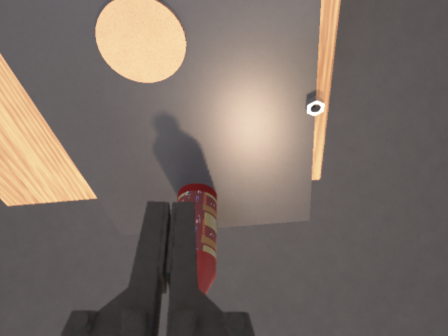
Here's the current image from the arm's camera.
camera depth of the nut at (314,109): 410 mm.
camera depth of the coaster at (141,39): 343 mm.
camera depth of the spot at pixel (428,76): 1327 mm.
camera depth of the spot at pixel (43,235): 2138 mm.
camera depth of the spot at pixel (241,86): 391 mm.
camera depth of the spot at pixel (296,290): 2699 mm.
